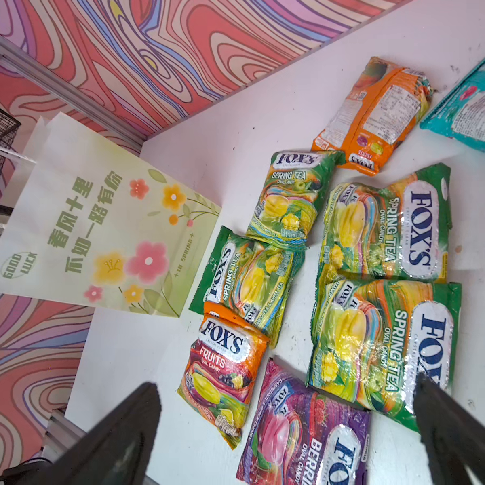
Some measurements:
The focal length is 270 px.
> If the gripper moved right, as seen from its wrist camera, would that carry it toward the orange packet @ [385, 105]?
yes
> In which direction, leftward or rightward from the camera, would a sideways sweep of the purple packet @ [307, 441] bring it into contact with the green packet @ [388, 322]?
rightward
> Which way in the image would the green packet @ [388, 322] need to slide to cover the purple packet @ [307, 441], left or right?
left
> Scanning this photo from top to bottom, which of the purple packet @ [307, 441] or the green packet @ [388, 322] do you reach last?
the purple packet
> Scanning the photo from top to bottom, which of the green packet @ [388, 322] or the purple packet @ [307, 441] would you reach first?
the green packet
